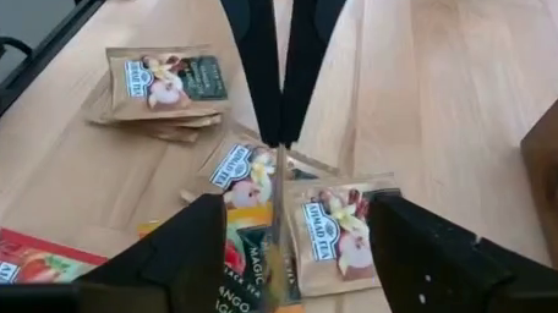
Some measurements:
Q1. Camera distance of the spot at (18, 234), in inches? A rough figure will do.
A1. 8 in

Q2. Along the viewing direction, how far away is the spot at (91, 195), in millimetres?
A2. 225 mm

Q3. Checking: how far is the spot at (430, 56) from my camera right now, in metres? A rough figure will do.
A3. 0.34 m

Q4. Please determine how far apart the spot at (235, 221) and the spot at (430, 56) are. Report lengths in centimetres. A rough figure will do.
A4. 23 cm

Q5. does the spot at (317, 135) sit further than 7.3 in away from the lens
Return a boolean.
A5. true

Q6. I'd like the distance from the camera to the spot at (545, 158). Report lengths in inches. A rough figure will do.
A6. 10 in

